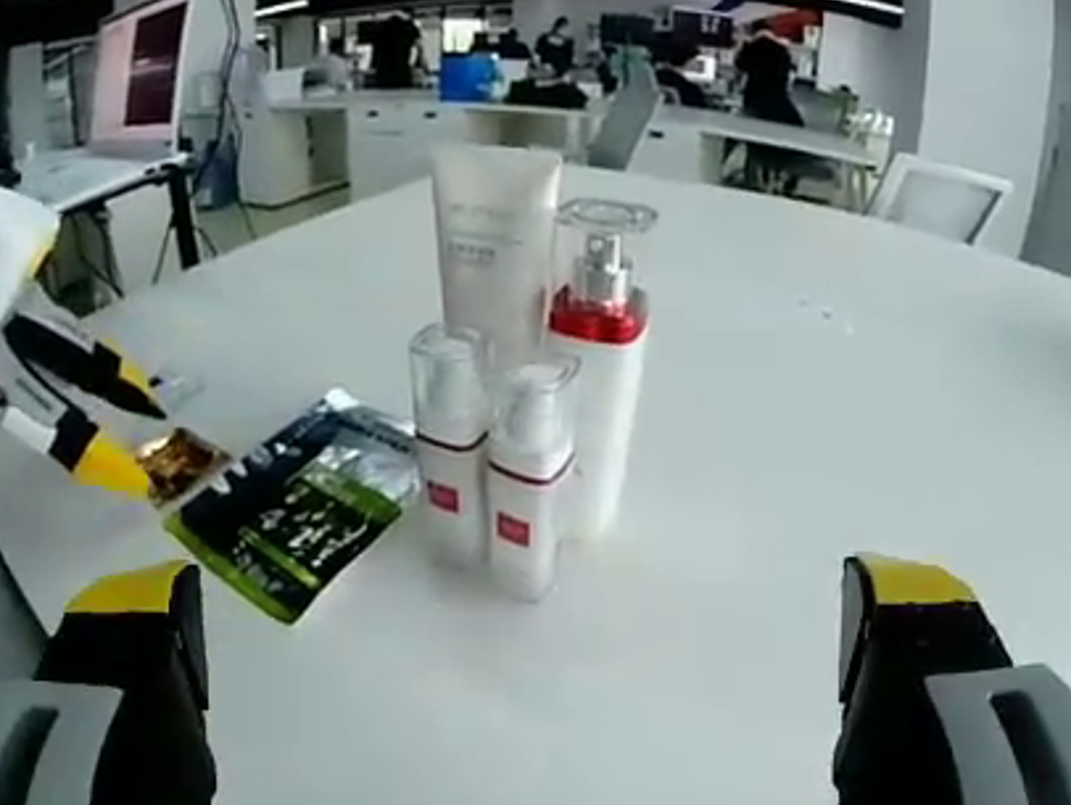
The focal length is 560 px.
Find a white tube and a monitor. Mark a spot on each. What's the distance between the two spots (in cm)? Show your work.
White tube: at (494, 191), depth ≈ 22.7 cm
Monitor: at (138, 59), depth ≈ 61.8 cm
Difference in the image plane ≈ 64.8 cm
Depth difference = 61.8 − 22.7 = 39.1 cm
Total distance = √(difference in the image plane² + depth difference²) = √(64.8² + 39.1²) = 75.7 cm
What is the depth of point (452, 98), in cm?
273.3
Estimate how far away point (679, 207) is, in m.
0.902
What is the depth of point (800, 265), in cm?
66.7
